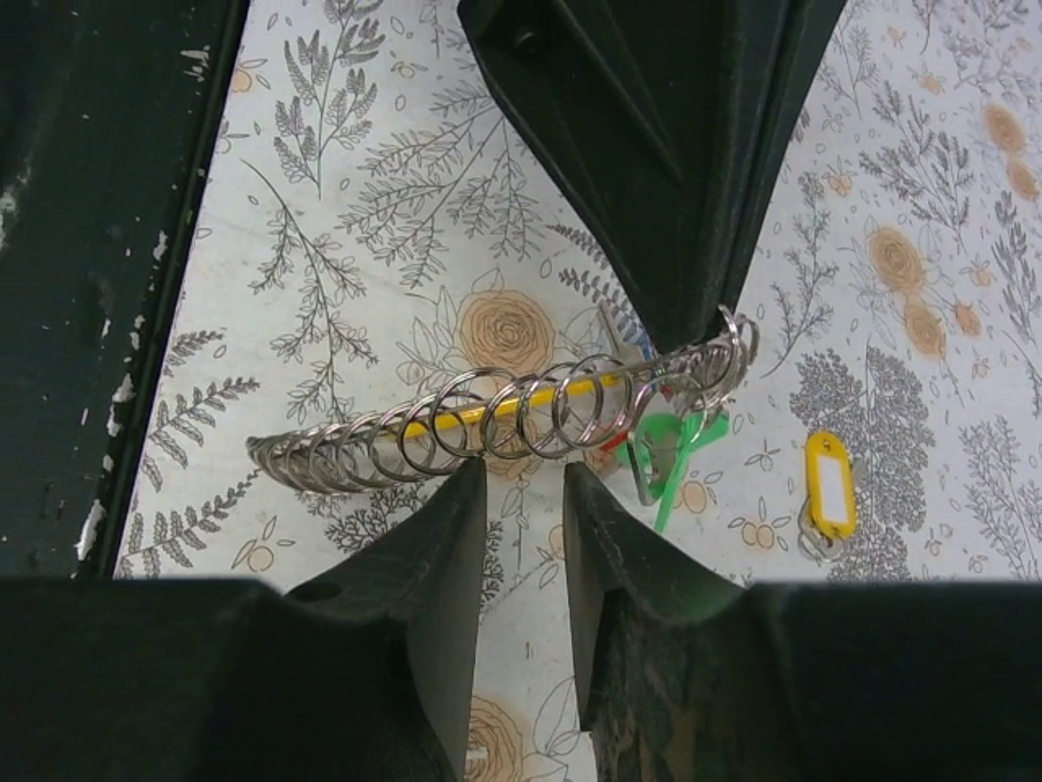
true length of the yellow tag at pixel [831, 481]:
5 centimetres
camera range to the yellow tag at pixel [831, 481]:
28 centimetres
